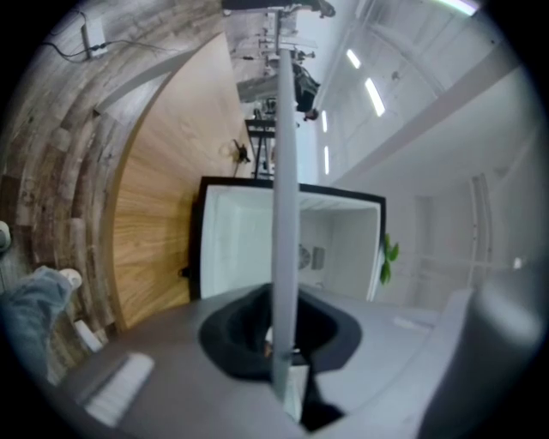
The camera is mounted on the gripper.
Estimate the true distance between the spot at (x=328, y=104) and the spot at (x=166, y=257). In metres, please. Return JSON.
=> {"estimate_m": 5.520}
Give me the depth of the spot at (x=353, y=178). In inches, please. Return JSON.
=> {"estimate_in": 72.0}
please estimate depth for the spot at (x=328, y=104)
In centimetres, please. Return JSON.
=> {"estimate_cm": 340.8}
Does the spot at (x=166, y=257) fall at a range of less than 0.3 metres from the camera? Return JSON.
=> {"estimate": true}
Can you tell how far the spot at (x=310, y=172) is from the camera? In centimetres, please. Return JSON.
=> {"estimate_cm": 454.6}
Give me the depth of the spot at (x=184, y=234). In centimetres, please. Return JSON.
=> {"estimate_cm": 24.7}
